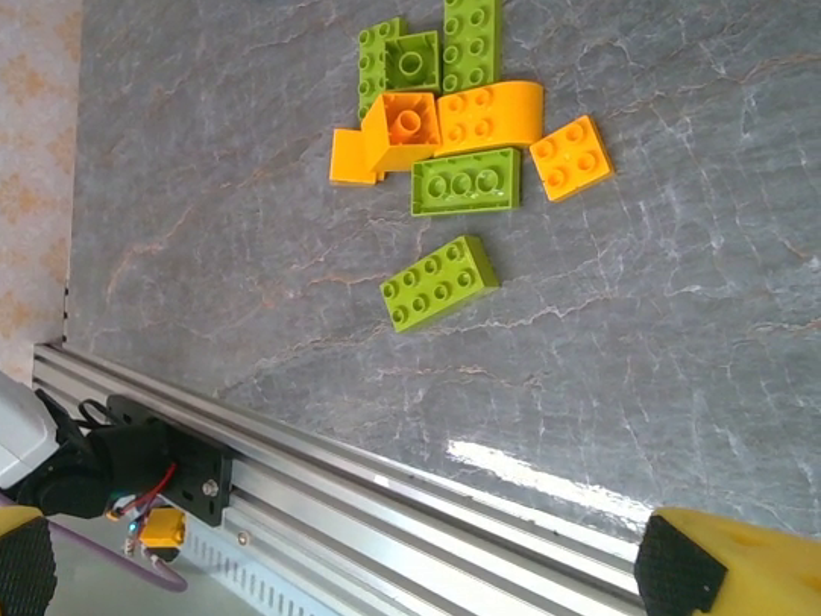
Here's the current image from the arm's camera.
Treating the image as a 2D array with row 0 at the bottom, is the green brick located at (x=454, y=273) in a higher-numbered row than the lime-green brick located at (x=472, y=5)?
No
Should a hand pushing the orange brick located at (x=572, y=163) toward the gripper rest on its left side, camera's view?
No
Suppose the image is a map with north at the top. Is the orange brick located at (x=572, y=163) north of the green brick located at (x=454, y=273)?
Yes
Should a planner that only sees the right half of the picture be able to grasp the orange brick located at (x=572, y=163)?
Yes
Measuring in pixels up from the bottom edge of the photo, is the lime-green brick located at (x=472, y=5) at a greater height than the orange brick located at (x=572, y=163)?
Yes
